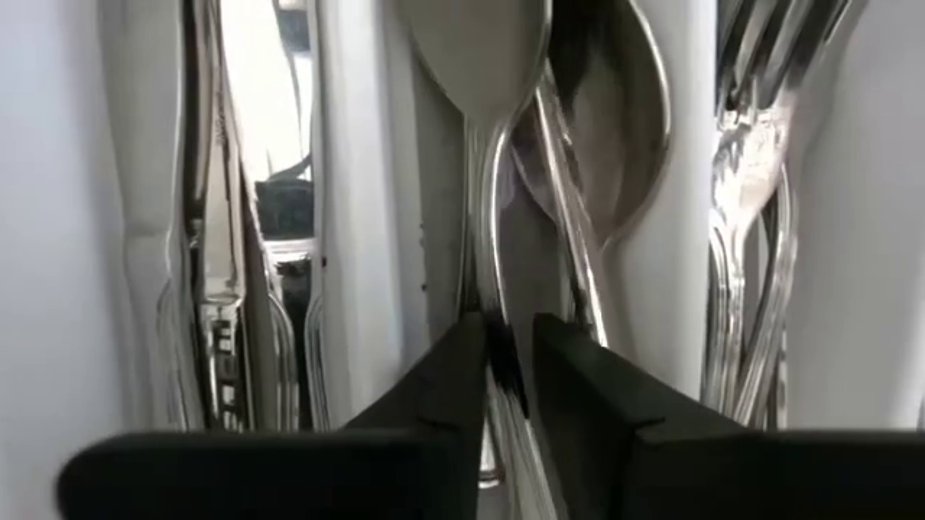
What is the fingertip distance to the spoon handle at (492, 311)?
The fingertips are 0.014 metres from the spoon handle at (492, 311).
